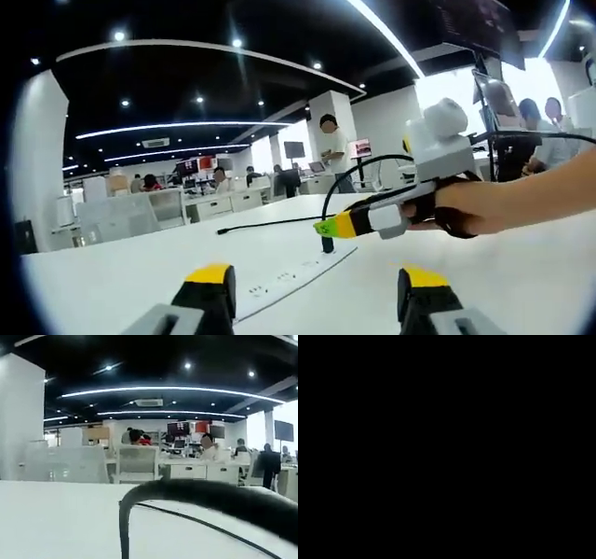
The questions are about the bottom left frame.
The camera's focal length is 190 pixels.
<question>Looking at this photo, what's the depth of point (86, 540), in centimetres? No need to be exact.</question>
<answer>approximately 25 cm</answer>
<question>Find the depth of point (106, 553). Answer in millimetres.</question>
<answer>approximately 224 mm</answer>
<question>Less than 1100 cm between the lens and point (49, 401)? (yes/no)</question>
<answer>yes</answer>
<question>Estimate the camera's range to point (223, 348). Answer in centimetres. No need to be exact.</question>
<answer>approximately 320 cm</answer>
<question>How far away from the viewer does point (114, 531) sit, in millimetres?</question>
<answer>approximately 298 mm</answer>
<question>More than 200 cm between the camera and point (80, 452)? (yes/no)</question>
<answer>no</answer>
